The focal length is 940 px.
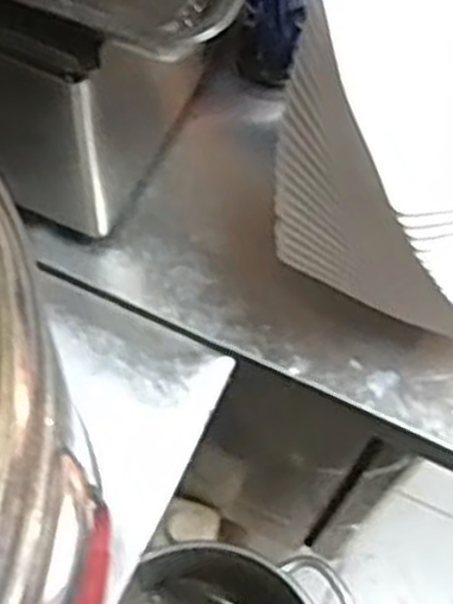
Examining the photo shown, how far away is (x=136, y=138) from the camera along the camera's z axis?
784 mm

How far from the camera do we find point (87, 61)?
0.57 m

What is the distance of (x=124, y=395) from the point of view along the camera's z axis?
0.74 metres

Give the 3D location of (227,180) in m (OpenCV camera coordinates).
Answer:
(0.001, -0.113, 0.862)

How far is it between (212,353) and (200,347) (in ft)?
0.04

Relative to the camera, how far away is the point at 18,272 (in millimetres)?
401

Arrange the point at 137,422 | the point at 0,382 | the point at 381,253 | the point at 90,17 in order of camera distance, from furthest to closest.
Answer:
1. the point at 137,422
2. the point at 381,253
3. the point at 90,17
4. the point at 0,382

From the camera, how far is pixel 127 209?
775 mm

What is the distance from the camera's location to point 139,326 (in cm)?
75.3

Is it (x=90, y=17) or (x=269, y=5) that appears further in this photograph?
(x=269, y=5)

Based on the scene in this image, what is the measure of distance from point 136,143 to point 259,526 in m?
0.72

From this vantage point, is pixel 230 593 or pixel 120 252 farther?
pixel 230 593

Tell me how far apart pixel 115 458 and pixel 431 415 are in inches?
9.60

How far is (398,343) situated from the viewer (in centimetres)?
76.8

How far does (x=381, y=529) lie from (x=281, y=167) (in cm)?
91.8

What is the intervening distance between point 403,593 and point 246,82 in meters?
0.90

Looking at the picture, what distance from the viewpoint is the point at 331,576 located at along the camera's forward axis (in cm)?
120.9

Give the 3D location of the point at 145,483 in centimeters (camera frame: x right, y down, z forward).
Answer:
(-6.1, 13.7, 72.6)

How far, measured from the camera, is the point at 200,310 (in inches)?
29.52

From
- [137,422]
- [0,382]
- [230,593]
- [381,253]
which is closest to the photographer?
[0,382]

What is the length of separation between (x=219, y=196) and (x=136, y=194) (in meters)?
0.10

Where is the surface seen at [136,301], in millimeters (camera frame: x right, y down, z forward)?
(-73, -1, 758)

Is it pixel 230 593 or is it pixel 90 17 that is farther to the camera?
pixel 230 593
